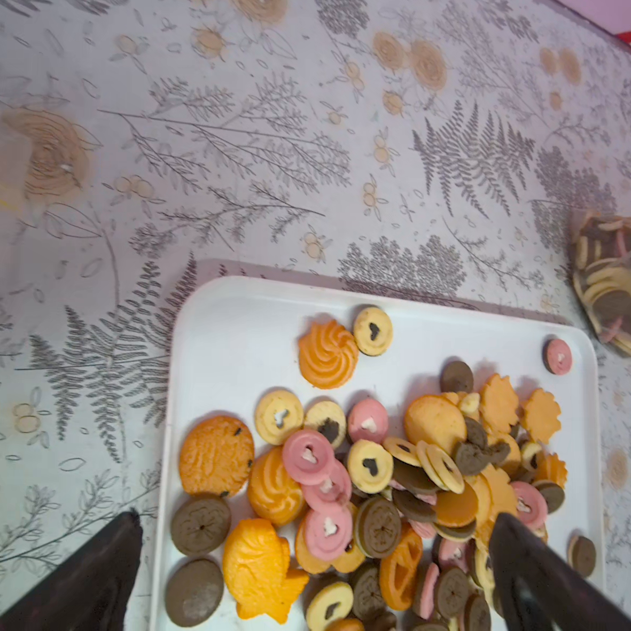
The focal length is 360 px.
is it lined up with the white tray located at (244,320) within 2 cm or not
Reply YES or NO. NO.
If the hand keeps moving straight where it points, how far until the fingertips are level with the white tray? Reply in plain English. Around 12.9 cm forward.
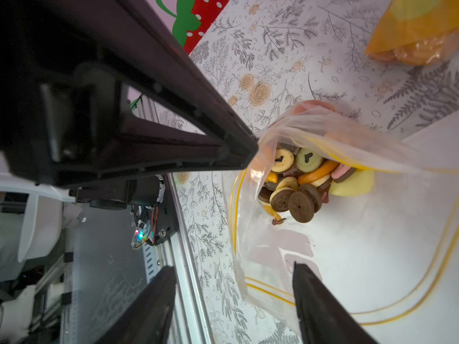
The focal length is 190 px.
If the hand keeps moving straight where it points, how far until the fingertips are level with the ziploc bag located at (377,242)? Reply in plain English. Around 7.6 cm forward.
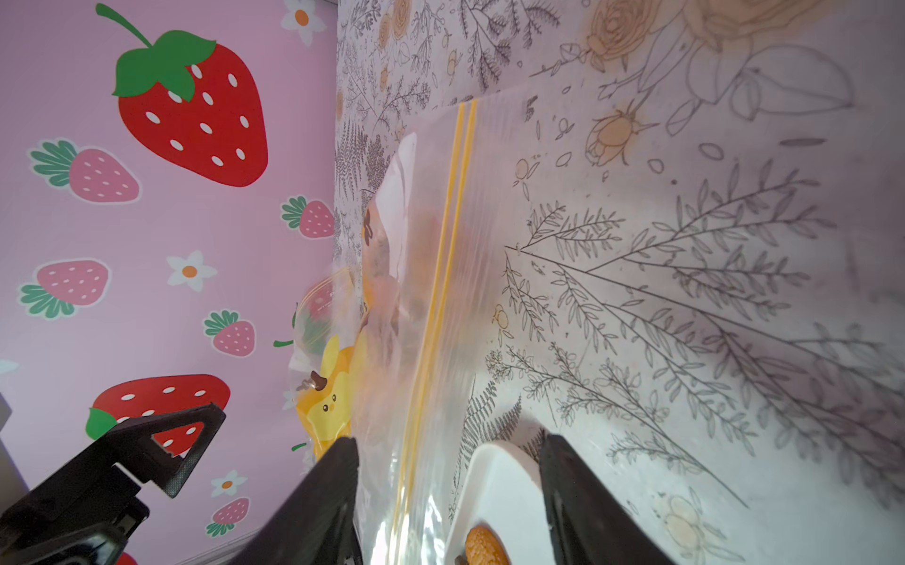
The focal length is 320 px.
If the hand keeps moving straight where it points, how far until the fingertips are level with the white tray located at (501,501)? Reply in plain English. Around 5.0 cm forward.
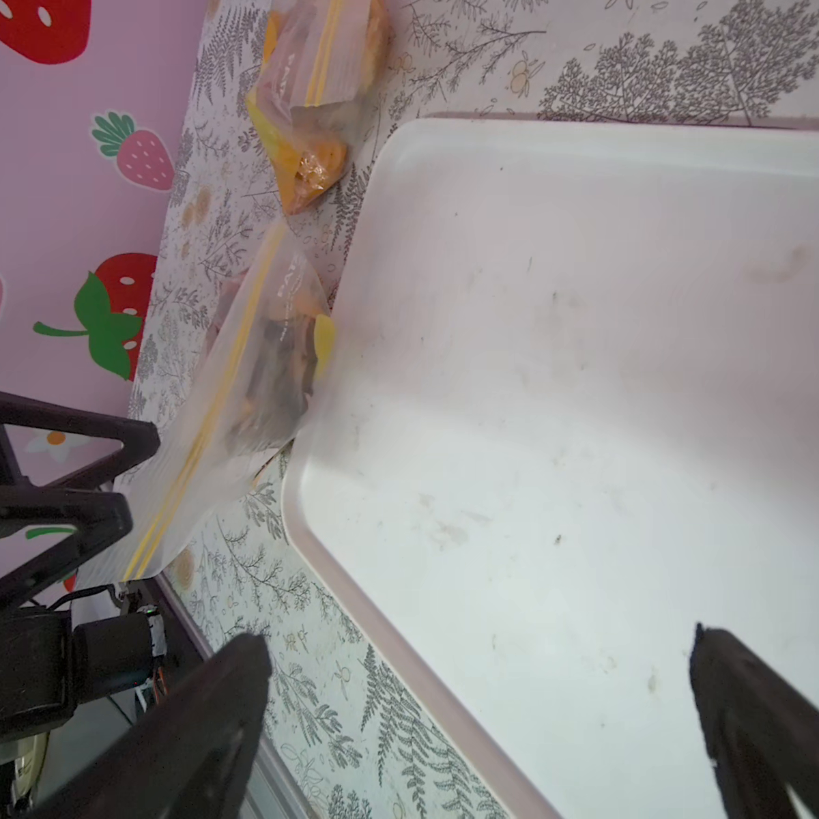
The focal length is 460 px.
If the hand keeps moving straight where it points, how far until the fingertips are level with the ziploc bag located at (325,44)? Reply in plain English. Around 20.1 cm forward.
